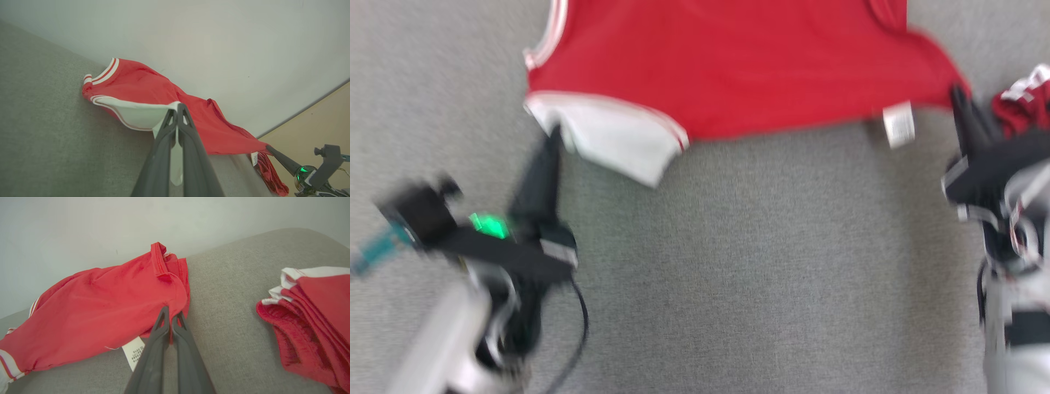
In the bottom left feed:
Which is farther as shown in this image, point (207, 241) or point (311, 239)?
point (207, 241)

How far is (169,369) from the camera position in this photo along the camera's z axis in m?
0.157

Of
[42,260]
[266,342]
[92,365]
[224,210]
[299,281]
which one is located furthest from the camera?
[42,260]

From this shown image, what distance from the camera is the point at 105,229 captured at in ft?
1.201

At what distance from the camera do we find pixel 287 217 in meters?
0.376

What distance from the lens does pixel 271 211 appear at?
36.3cm

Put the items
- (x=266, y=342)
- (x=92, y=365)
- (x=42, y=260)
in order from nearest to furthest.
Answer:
1. (x=266, y=342)
2. (x=92, y=365)
3. (x=42, y=260)

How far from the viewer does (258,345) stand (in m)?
0.152

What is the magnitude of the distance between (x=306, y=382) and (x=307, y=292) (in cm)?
8.8

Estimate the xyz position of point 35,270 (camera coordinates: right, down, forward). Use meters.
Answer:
(-0.482, -0.122, 0.432)

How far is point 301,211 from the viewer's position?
0.363m

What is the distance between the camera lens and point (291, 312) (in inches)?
5.54

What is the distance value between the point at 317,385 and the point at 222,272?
0.190 metres

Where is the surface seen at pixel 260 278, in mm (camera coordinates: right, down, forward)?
(135, -44, 212)

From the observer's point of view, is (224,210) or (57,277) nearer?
(224,210)

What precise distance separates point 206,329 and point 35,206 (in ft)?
1.628

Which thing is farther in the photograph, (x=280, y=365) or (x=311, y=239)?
(x=311, y=239)

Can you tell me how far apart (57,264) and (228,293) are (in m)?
0.539

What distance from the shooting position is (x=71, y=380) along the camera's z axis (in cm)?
17.6

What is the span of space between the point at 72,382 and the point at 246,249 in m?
0.378

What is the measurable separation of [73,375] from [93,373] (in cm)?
3.3

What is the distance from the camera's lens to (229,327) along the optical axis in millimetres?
173

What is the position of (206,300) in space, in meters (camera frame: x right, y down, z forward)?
(0.049, -0.008, 0.207)
